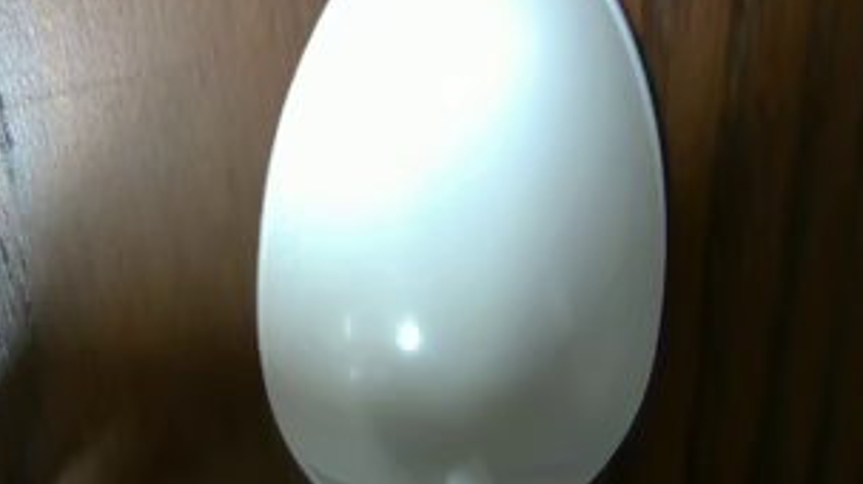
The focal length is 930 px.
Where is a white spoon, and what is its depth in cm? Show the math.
Pixel: (465, 183)
Endpoints: (263, 353), (653, 353)
Span in the image = 653 - 263 = 390 px
Physical span: about 3.8 cm
Distance from the camera = focal length * physical span / span in the image = 930 * 3.8 / 390 = 9.1 cm
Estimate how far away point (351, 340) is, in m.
0.089
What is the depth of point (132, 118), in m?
0.083
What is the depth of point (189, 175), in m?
0.085
